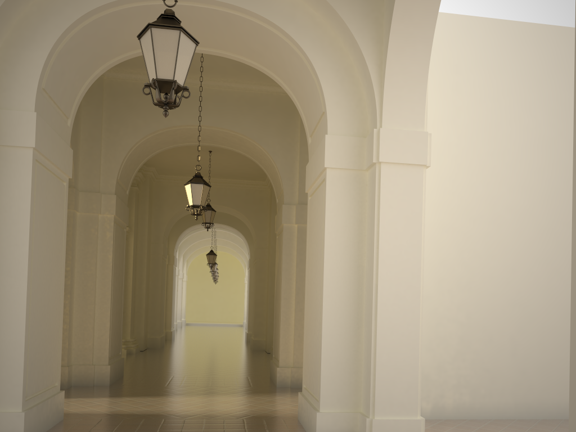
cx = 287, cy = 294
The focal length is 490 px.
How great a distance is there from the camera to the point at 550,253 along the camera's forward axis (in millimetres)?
8321

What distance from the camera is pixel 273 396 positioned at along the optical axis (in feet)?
31.3

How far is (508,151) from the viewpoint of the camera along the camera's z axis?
8.25 metres

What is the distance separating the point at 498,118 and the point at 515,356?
3.97 meters

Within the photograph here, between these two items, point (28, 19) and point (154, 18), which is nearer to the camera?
point (28, 19)

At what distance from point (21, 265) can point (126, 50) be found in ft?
11.7

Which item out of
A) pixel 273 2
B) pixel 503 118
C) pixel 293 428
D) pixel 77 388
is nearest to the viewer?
pixel 273 2

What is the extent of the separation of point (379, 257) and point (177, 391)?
5.59 meters

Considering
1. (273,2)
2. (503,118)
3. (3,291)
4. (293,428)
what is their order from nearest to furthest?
(3,291) → (273,2) → (293,428) → (503,118)

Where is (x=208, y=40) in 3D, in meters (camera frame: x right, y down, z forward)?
(-1.16, -3.72, 7.23)

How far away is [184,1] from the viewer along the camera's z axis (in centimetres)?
636

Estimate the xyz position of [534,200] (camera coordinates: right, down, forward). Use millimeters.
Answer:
(4155, -1584, 8298)

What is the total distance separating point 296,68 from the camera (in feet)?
22.7

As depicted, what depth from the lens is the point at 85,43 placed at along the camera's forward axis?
6518mm

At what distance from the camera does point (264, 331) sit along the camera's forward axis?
19.3 m

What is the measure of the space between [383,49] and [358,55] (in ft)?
1.05

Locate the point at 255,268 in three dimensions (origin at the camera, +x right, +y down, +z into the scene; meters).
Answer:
(-1.33, -1.05, 19.88)

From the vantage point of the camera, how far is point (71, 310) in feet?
32.8

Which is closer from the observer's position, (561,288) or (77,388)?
(561,288)

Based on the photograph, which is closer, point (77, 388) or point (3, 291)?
point (3, 291)

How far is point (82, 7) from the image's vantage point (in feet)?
19.8

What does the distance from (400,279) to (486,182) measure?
3297 millimetres

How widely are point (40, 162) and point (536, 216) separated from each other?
7593mm
